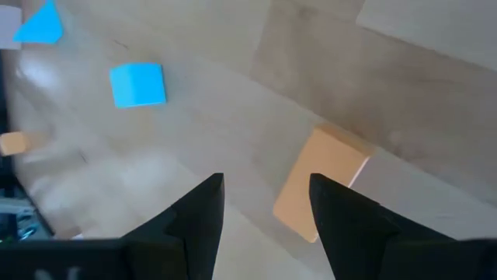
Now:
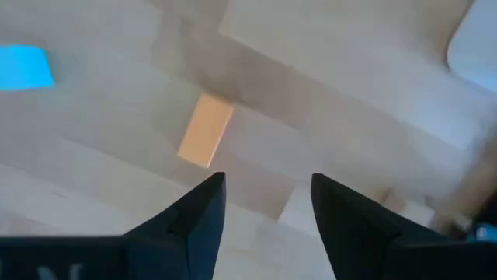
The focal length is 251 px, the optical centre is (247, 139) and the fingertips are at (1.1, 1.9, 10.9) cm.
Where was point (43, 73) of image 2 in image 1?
[155, 91]
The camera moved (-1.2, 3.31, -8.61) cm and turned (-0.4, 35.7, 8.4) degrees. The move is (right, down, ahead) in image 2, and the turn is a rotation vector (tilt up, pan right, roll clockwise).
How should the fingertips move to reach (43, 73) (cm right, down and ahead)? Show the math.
Match in image 1: (155, 91)
Lens distortion: small
Corrected for the turn = (155, 91) rotated by (0.4, -35.7, -8.4) degrees = (-137, 96)
Parallax in x = -137 - 43 = -180 px
Pixels from centre = -137 - 247 = -384 px
Depth = (focal length * move right - pixels from centre * move ahead) / parallax = (251 * (-1.2) - (-384) * (-8.61)) / (-180) = (-301.2 - 3306.24) / (-180) = -3607.44 / (-180) = 20.0 cm
Right of the camera: about -16.5 cm
Down from the camera: about -5.4 cm
Offset = (right, down, depth) - fingertips = (-16.5, -5.4, 20.0) - (1.1, 1.9, 10.9) = (-17.6, -7.3, 9.1) cm
If I closed now, would that point be between the fingertips? no
